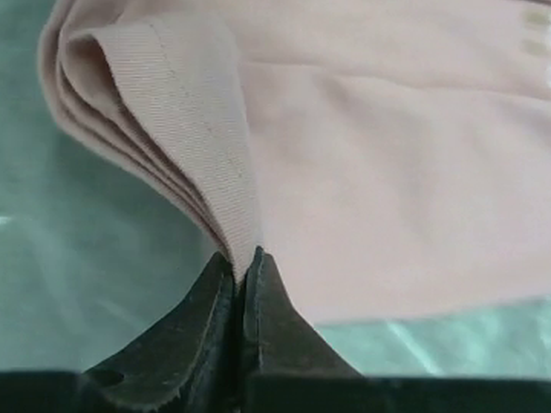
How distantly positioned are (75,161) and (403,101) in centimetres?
14.3

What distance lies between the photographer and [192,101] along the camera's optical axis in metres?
0.138

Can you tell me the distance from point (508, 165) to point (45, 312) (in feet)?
0.734

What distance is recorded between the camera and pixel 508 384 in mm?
34

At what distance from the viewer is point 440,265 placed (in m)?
0.293

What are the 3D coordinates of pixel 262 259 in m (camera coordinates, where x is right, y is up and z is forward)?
(-0.003, -0.012, 0.138)

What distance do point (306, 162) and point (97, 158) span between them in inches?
3.40

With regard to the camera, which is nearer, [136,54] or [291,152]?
[136,54]

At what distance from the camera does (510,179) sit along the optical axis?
30.1 cm

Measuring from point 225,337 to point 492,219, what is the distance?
0.782 ft

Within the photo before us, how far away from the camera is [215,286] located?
118 mm

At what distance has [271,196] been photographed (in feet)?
0.828

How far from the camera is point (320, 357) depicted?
85 millimetres

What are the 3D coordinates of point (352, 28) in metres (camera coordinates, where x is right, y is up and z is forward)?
(0.033, 0.076, 0.254)

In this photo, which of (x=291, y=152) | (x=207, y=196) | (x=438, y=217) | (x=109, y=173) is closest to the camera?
(x=207, y=196)

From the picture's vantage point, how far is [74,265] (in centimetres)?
22.6

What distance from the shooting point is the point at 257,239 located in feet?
0.455

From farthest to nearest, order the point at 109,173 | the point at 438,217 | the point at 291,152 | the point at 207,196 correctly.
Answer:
the point at 438,217 → the point at 291,152 → the point at 109,173 → the point at 207,196

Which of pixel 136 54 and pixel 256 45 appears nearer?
pixel 136 54

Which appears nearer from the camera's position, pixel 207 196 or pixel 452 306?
pixel 207 196

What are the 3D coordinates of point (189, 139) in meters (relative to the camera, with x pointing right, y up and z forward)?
(-0.019, 0.015, 0.132)

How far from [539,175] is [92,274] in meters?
0.223

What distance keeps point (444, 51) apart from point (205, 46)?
159 mm
